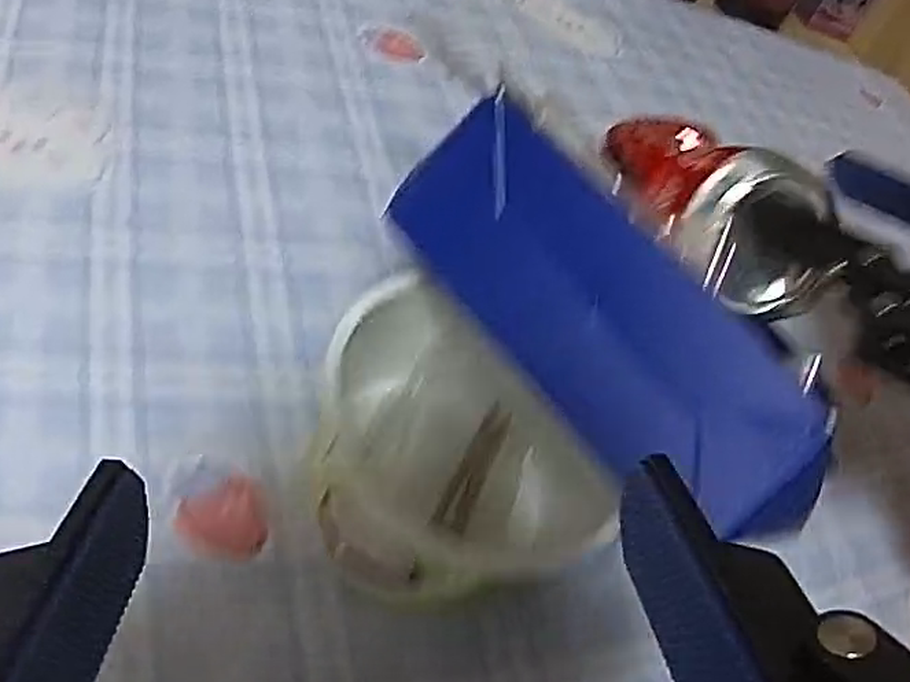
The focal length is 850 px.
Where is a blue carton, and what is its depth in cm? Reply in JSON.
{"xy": [586, 303], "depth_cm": 18.5}
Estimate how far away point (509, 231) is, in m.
0.20
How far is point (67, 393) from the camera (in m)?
0.23
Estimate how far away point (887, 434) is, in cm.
33.3
